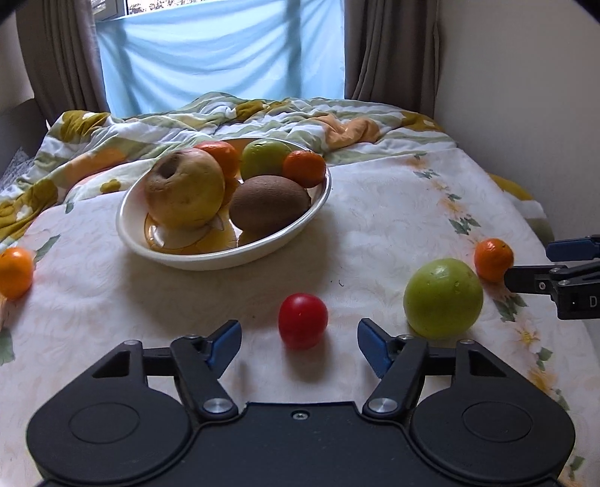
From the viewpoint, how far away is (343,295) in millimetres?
188

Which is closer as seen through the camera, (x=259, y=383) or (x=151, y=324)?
(x=259, y=383)

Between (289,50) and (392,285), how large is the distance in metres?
1.39

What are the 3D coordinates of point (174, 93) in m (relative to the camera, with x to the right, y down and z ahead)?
(-0.658, -0.883, 1.166)

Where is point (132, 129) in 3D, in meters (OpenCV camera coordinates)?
(-0.528, -0.417, 0.694)

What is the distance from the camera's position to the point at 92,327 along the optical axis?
0.17 m

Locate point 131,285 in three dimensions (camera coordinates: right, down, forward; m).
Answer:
(-0.134, 0.019, 0.194)

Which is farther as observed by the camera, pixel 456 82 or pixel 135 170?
pixel 456 82

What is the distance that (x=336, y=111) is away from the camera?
3.077 ft

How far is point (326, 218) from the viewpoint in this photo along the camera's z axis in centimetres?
24.3

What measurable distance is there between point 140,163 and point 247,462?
0.78m

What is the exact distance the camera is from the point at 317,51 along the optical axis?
3.609ft

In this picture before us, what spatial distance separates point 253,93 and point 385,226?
133.1 centimetres

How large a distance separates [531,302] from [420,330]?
0.397ft

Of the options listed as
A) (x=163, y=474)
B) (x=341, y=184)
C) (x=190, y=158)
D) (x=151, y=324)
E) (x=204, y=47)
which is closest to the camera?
(x=163, y=474)

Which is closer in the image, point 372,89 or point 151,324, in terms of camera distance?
point 151,324

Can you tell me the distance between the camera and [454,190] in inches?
11.02

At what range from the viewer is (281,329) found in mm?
156

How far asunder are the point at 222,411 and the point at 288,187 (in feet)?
0.56

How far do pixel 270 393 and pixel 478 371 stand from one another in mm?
108

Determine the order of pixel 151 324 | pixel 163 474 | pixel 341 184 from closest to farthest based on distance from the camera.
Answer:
pixel 163 474 < pixel 151 324 < pixel 341 184

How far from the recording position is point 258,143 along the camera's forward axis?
0.23m

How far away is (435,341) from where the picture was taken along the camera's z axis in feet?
0.52
